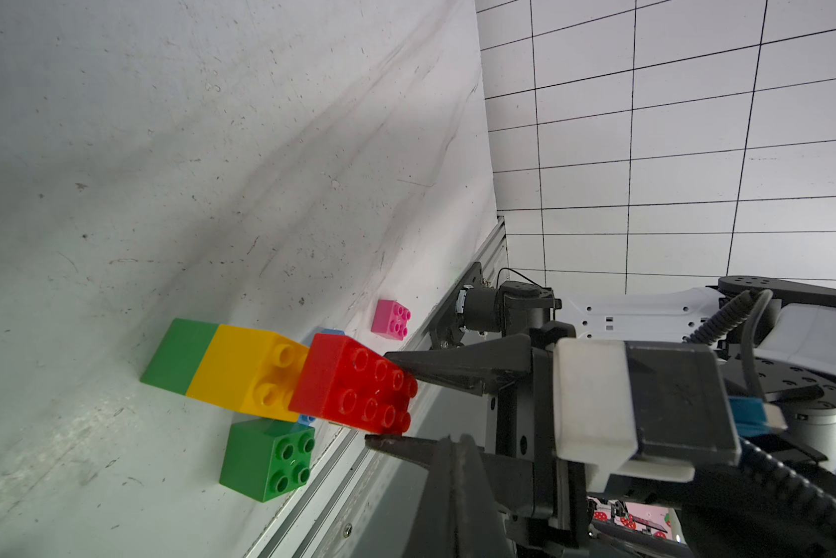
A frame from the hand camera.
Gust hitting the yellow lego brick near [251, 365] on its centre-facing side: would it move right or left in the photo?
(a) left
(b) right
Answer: a
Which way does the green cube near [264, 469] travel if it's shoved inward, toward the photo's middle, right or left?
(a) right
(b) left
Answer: a
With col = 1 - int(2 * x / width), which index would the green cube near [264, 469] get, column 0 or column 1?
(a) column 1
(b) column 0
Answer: a
